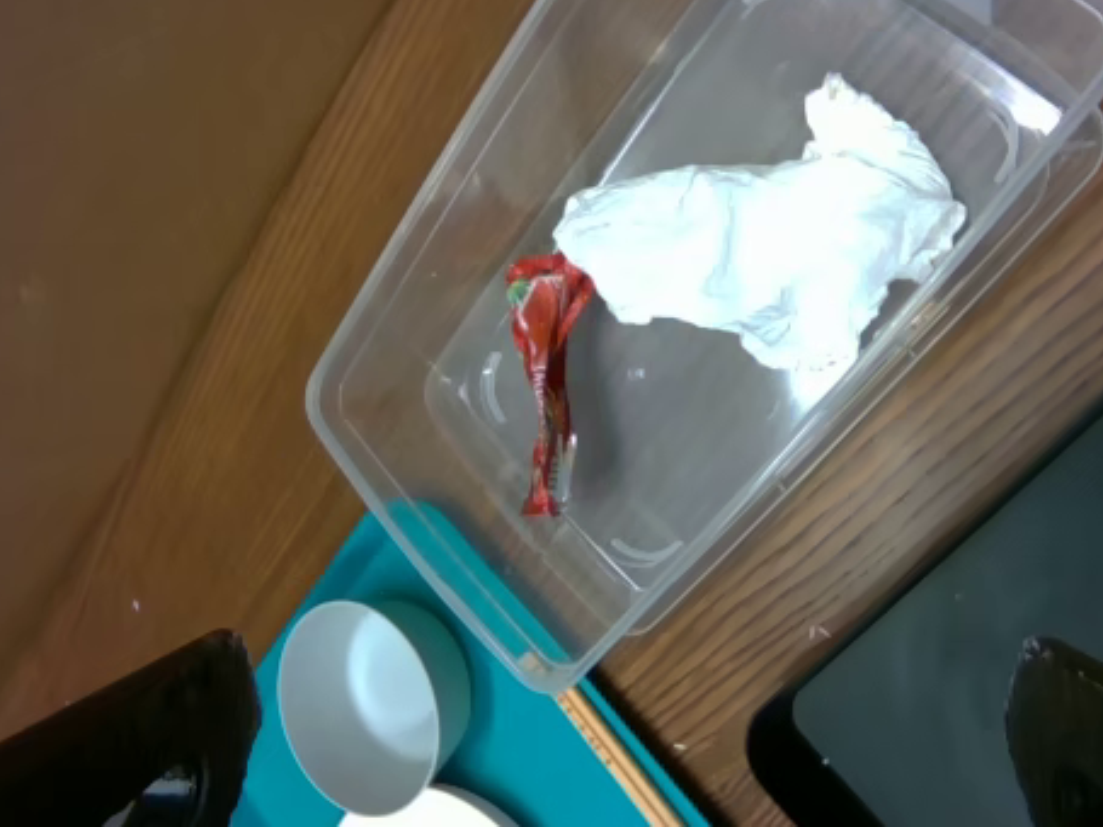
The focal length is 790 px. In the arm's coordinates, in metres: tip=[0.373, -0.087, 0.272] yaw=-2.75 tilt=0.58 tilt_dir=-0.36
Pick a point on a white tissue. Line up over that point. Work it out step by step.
White tissue: pixel (757, 253)
Spot straight below the gripper: (903, 442)
Gap right in the image ≈ -0.057 m
Gap up in the image ≈ 0.082 m
Image right, in the arm's axes = (cos(yaw), sin(yaw)) = (cos(-2.75), sin(-2.75)) = (-0.924, -0.382)
Image up, in the arm's axes = (-sin(yaw), cos(yaw)) = (0.382, -0.924)
Move = gap right × image right + gap up × image up = -0.057 × (-0.924, -0.382) + 0.082 × (0.382, -0.924) = (0.084, -0.054) m
New position = tip + move = (0.373, -0.087) + (0.084, -0.054) = (0.457, -0.141) m
Distance to move = √(0.084² + (-0.054)²) = 0.100 m
Lined up before moving (within 0.02 m)? 0.100 ≥ 0.02, so no
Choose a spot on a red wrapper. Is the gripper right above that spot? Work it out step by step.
Red wrapper: pixel (551, 292)
Spot straight below the gripper: (903, 442)
Gap right in the image ≈ -0.166 m
Gap up in the image ≈ 0.069 m
Image right, in the arm's axes = (cos(yaw), sin(yaw)) = (cos(-2.75), sin(-2.75)) = (-0.924, -0.382)
Image up, in the arm's axes = (-sin(yaw), cos(yaw)) = (0.382, -0.924)
Move = gap right × image right + gap up × image up = -0.166 × (-0.924, -0.382) + 0.069 × (0.382, -0.924) = (0.180, 0.000) m
New position = tip + move = (0.373, -0.087) + (0.180, 0.000) = (0.553, -0.087) m
Distance to move = √(0.180² + 0.000²) = 0.180 m
Lined up (within 0.02 m)? 0.180 ≥ 0.02, so no
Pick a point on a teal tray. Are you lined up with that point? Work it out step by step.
Teal tray: pixel (524, 762)
Spot straight below the gripper: (903, 442)
Gap right in the image ≈ -0.198 m
Gap up in the image ≈ -0.194 m
Image right, in the arm's axes = (cos(yaw), sin(yaw)) = (cos(-2.75), sin(-2.75)) = (-0.924, -0.382)
Image up, in the arm's axes = (-sin(yaw), cos(yaw)) = (0.382, -0.924)
Move = gap right × image right + gap up × image up = -0.198 × (-0.924, -0.382) + (-0.194) × (0.382, -0.924) = (0.109, 0.255) m
New position = tip + move = (0.373, -0.087) + (0.109, 0.255) = (0.482, 0.168) m
Distance to move = √(0.109² + 0.255²) = 0.277 m
Lined up (within 0.02 m)? 0.277 ≥ 0.02, so no
